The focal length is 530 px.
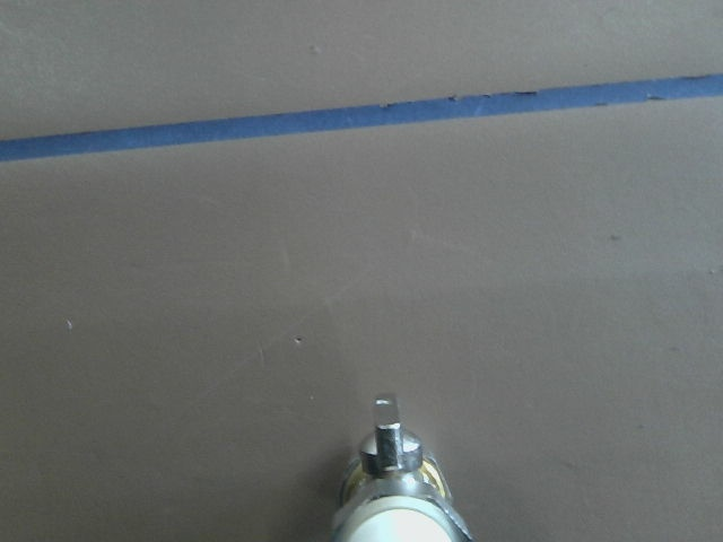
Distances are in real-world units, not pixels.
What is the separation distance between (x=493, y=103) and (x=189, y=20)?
0.144 metres

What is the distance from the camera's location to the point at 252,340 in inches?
9.09

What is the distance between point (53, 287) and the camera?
23.5 cm

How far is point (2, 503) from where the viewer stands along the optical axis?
229 millimetres

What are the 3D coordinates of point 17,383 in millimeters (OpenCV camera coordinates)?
(-153, 49, 233)

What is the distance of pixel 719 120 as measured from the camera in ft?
0.761

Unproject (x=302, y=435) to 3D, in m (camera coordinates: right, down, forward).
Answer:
(-0.026, 0.070, 0.228)

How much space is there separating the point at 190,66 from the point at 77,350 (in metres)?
0.138

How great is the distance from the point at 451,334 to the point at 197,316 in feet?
0.368

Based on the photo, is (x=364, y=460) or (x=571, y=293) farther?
(x=571, y=293)

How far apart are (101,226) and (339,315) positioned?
11.5 cm

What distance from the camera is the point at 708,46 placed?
0.234 m

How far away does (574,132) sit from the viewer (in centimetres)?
23.3

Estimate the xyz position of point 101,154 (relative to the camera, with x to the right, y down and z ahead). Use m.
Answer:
(-0.119, -0.055, 0.239)

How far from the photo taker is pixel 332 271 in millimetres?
232

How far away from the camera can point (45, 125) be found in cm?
24.0

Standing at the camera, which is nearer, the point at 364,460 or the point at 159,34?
the point at 364,460

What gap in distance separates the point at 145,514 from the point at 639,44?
302 mm

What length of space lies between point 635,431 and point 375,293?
0.413ft

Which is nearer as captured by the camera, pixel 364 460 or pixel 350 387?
pixel 364 460

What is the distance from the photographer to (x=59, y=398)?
23.2 centimetres
